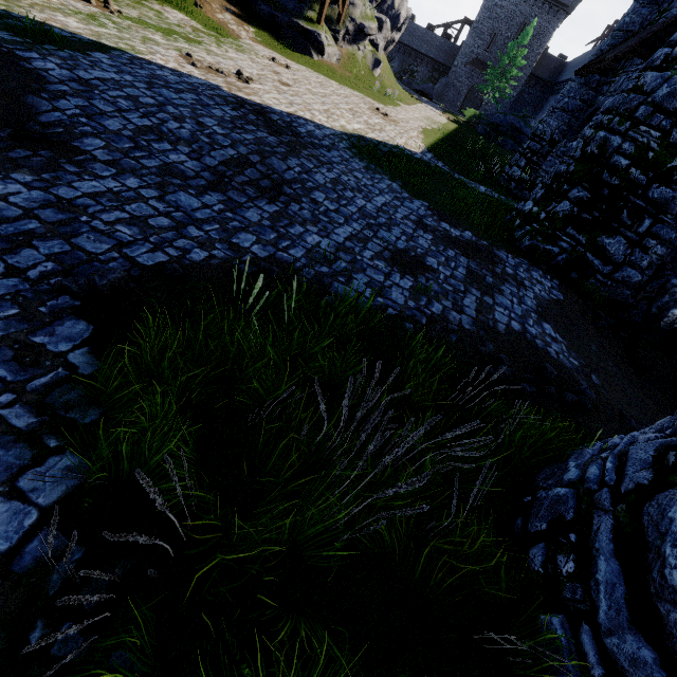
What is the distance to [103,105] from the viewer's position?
19.3 feet

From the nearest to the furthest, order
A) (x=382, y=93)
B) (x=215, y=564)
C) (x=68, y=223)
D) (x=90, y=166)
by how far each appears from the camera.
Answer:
(x=215, y=564)
(x=68, y=223)
(x=90, y=166)
(x=382, y=93)

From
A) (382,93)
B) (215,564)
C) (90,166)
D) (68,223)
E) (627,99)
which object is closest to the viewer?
(215,564)

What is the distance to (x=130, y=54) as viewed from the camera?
809 cm

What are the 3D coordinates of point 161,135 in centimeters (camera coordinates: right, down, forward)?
(-320, -366, 612)

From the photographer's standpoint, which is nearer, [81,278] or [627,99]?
[81,278]

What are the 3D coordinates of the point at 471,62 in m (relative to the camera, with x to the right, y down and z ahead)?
(18.45, -38.29, 47.03)

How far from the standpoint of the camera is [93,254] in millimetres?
3615

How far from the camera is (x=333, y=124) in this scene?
11.5m

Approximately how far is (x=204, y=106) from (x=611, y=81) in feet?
50.0

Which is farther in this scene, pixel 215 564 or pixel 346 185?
pixel 346 185

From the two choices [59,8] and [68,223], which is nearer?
[68,223]

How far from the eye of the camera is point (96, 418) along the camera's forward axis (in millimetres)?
2561

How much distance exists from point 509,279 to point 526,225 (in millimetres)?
3469

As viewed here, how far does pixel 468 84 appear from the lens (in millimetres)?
48750

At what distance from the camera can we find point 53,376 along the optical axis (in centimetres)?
263

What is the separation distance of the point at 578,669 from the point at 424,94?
5252cm

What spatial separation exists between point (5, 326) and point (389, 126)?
16556mm

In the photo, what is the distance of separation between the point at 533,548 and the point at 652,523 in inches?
37.6

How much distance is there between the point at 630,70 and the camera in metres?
11.7

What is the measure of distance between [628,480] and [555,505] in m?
0.66

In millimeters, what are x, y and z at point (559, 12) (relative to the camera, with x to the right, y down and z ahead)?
(27427, -40581, 42094)

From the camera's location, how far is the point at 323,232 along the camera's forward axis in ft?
20.4
